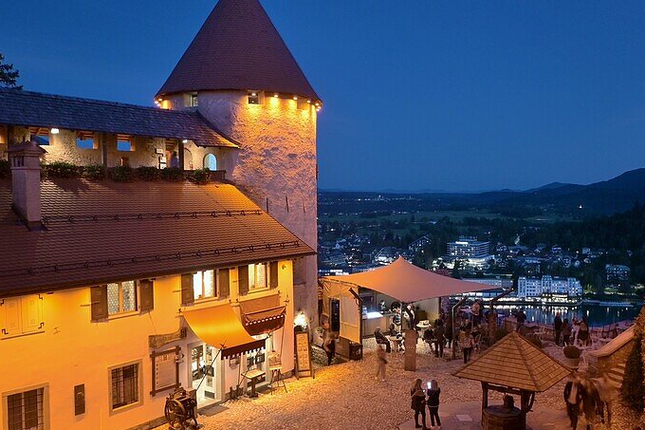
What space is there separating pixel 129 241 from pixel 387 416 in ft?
30.3

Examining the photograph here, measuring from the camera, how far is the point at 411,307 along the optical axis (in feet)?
98.0

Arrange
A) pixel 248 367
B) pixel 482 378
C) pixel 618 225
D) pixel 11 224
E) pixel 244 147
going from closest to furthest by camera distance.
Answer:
pixel 482 378 < pixel 11 224 < pixel 248 367 < pixel 244 147 < pixel 618 225

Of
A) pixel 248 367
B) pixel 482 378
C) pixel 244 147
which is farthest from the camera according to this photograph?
pixel 244 147

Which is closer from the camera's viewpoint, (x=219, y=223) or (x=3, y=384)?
(x=3, y=384)

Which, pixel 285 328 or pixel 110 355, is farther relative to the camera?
pixel 285 328

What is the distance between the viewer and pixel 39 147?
1700 centimetres

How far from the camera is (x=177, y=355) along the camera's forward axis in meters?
17.8

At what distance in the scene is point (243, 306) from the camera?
19.8 metres

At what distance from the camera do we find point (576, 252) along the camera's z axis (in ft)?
219

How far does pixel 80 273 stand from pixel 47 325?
1461 millimetres

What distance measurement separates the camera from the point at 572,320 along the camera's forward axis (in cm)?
2766

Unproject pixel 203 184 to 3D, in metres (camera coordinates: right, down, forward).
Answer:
(-4.59, -1.17, 23.27)

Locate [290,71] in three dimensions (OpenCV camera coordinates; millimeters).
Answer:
(-1344, -6347, 26105)

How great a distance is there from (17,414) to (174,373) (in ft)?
14.5

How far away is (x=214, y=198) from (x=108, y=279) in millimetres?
7309

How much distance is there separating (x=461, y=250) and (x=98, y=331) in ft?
185

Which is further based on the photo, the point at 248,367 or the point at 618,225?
the point at 618,225

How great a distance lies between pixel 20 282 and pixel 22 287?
0.63ft

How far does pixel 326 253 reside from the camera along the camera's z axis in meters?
53.7

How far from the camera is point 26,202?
16569 millimetres

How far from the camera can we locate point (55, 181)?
745 inches

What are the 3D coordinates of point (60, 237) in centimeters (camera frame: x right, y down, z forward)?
(-706, 63, 1650)
